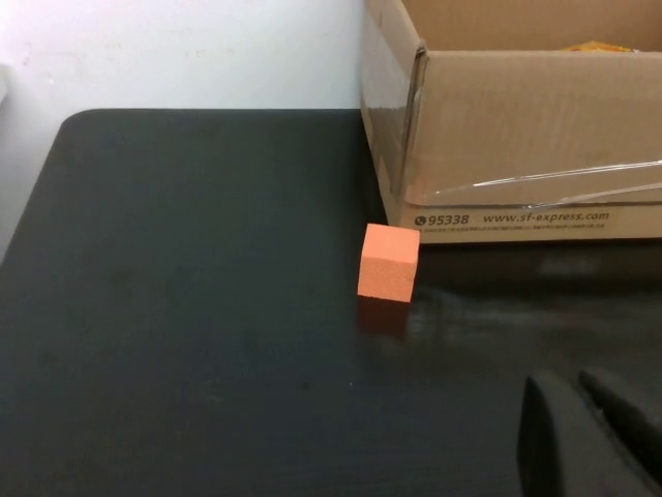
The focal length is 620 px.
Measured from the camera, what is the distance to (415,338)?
406 mm

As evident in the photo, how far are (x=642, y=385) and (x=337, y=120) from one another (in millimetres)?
366

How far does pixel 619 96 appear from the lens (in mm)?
394

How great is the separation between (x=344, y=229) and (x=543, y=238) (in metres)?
0.15

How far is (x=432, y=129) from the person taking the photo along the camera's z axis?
1.307 ft

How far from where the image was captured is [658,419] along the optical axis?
91mm

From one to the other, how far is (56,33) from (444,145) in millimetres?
384

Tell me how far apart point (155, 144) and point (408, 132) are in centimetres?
26.7

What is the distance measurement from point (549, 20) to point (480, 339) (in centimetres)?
34.5

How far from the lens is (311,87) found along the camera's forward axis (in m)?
0.63

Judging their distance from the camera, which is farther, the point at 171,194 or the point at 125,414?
the point at 171,194

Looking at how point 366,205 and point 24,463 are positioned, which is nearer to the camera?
point 24,463

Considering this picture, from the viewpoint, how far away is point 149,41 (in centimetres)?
58.4

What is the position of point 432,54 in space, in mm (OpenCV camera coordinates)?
(62, -119, 367)

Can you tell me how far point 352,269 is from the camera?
45.4cm

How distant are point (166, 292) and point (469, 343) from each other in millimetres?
206

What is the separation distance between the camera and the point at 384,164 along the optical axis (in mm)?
493

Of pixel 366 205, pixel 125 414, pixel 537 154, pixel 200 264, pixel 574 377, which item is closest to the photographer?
pixel 125 414

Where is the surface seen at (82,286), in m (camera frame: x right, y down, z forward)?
(-0.168, 0.020, 0.431)

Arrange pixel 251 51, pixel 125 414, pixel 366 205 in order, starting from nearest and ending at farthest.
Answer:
pixel 125 414 → pixel 366 205 → pixel 251 51

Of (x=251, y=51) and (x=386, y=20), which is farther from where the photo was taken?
(x=251, y=51)

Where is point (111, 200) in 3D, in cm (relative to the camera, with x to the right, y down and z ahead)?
(-17.4, -4.6, 50.6)

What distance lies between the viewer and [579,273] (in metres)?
0.46
